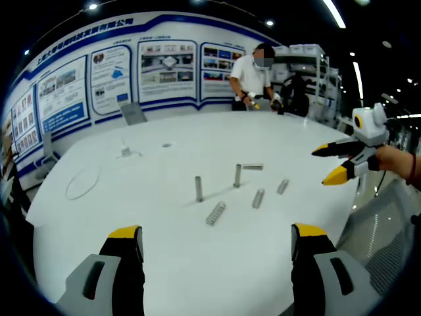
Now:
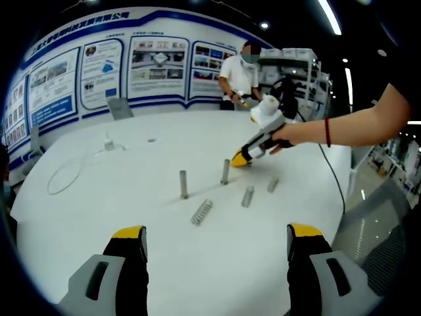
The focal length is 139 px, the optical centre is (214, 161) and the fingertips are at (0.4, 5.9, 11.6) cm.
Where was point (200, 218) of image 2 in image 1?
[214, 219]
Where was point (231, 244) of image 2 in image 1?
[242, 243]
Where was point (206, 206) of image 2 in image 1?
[219, 208]
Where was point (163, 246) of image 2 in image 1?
[179, 246]
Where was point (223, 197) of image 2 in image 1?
[235, 200]
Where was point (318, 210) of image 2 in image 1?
[324, 209]
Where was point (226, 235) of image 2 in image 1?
[237, 234]
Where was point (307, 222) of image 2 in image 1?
[313, 221]
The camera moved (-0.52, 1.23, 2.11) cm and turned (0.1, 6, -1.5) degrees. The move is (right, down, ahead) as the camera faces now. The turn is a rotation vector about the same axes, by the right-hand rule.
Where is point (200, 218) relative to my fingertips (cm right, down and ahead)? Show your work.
Match in image 1: (214, 219)
Lens distortion: small
With the camera's turn undone = (214, 219) rotated by (-0.1, -6, 1.5) degrees = (198, 219)
Disparity in x = 198 - 200 = -2 px, too small to triangulate
Depth ≈ 21.4 cm
Right of the camera ≈ -2.3 cm
Down from the camera ≈ 9.3 cm
Offset = (right, down, depth) - fingertips = (-2.3, 9.3, 21.4) - (0.4, 5.9, 11.6) = (-2.7, 3.4, 9.8) cm
Would closing now pinch that exact spot? no
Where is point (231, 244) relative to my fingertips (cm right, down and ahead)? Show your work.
Match in image 1: (242, 243)
Lens distortion: too large to triangulate
Depth ≈ 18.0 cm
Right of the camera ≈ 2.6 cm
Down from the camera ≈ 12.4 cm
Offset = (right, down, depth) - fingertips = (2.6, 12.4, 18.0) - (0.4, 5.9, 11.6) = (2.2, 6.5, 6.4) cm
Would closing now pinch that exact spot? no
